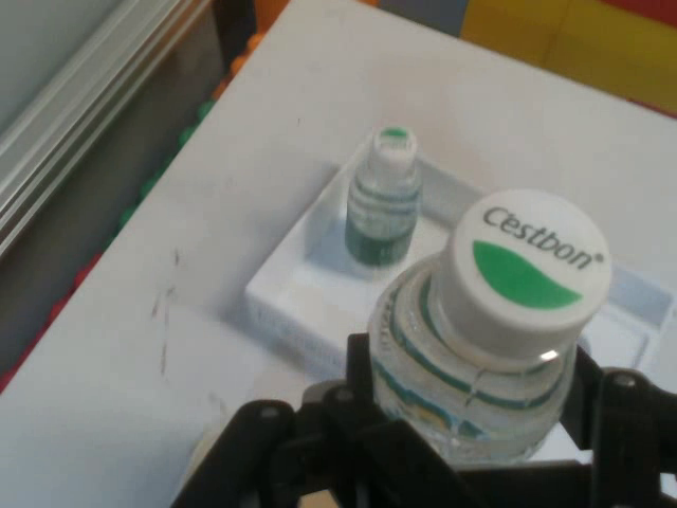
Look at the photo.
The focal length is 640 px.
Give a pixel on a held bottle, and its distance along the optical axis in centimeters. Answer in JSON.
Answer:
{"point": [508, 319], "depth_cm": 11.8}
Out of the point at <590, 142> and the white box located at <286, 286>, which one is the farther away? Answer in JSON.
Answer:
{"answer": "point at <590, 142>"}
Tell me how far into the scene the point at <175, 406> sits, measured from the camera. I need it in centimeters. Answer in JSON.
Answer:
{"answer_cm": 55.5}
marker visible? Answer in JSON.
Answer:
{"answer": false}
